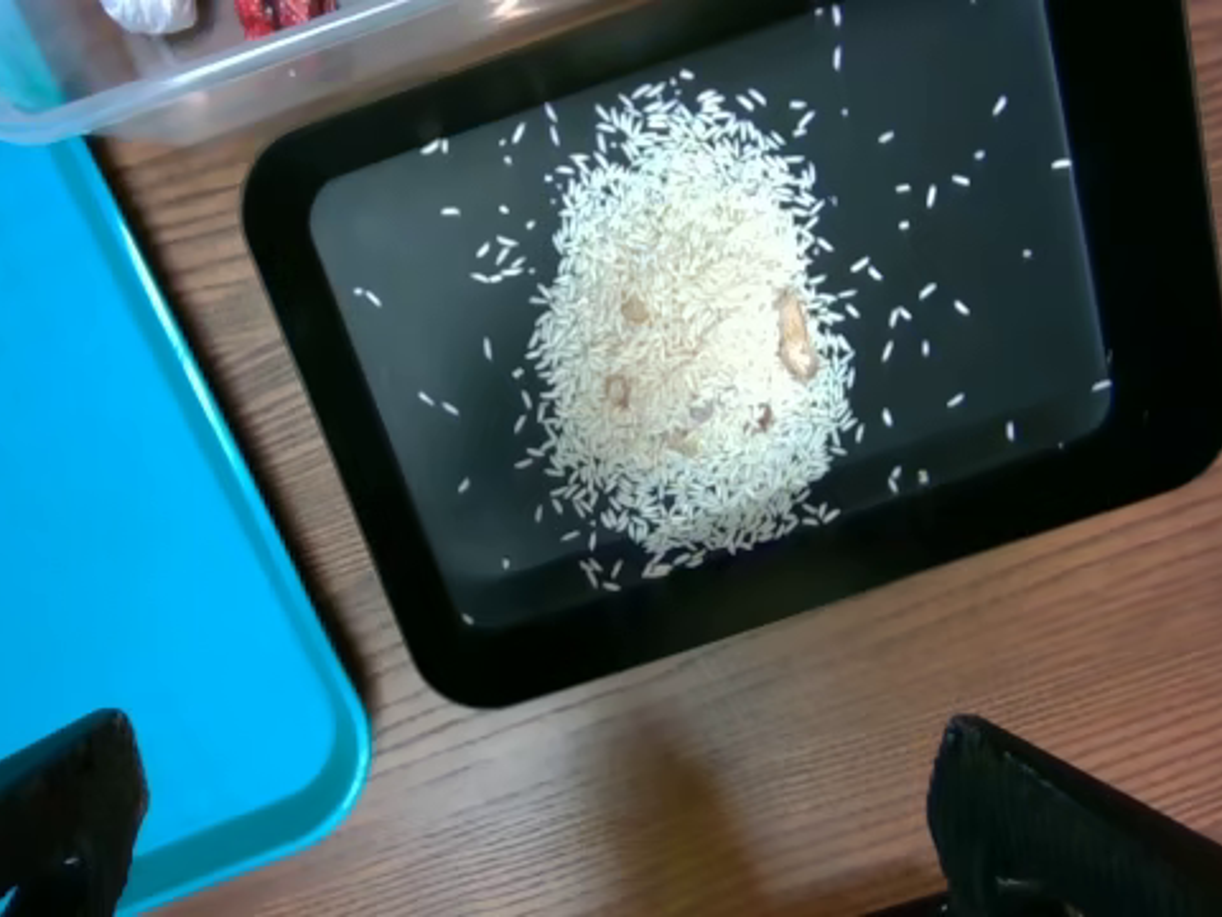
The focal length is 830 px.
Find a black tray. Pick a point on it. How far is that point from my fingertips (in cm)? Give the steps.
Where the fingertips would meet: pixel (531, 758), depth ≈ 9.5 cm
Black tray: pixel (1095, 306), depth ≈ 28.4 cm
Forward = object depth − fingertip depth = 28.4 − 9.5 = 18.9 cm
Right of the fingertips ≈ 19.5 cm
Down from the fingertips ≈ -8.6 cm
Distance = √(forward² + right² + down²) = √(18.9² + 19.5² + (-8.6)²) = 28.5 cm
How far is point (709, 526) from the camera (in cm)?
29.5
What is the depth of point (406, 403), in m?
0.28
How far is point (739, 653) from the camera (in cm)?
30.6
